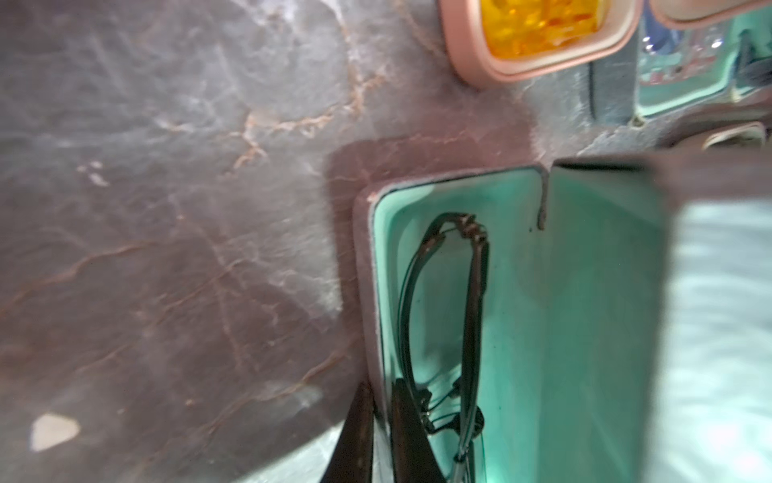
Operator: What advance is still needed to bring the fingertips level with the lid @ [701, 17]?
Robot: 39 mm
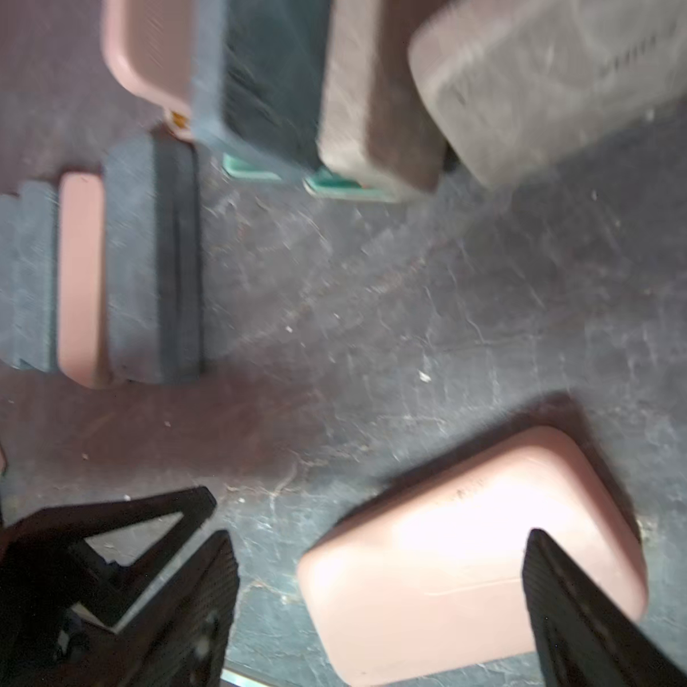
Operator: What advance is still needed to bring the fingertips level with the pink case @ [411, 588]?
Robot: 51 mm
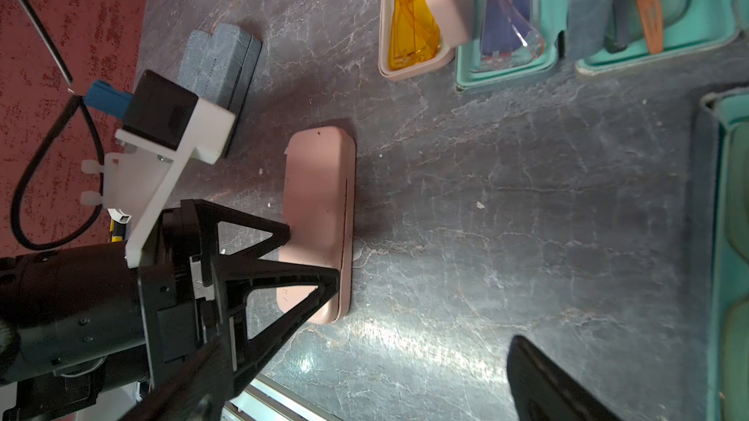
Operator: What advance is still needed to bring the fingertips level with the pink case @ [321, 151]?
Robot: 185 mm
